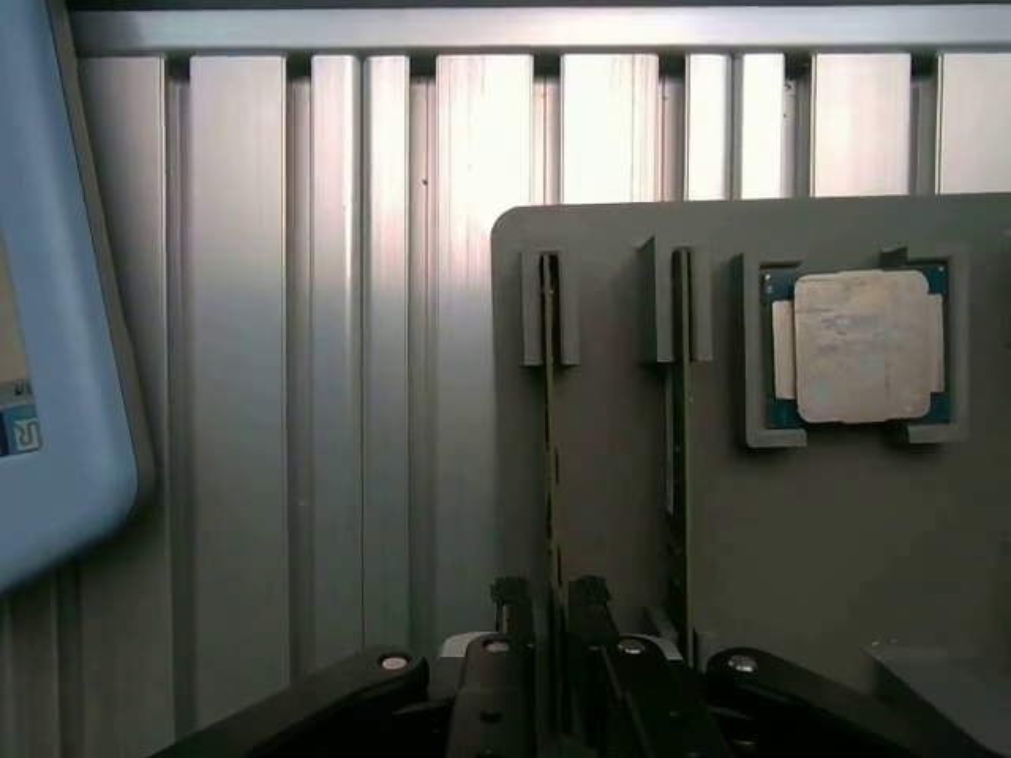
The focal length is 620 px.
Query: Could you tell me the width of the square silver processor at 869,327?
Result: I'd say 1.7 inches.
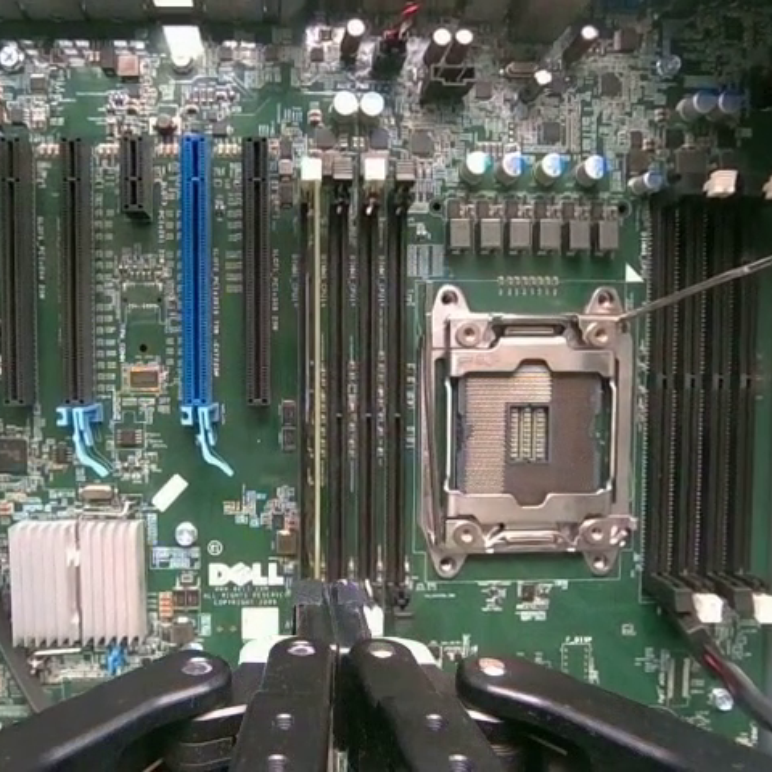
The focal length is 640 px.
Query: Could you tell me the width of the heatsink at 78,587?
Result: I'd say 1.8 inches.
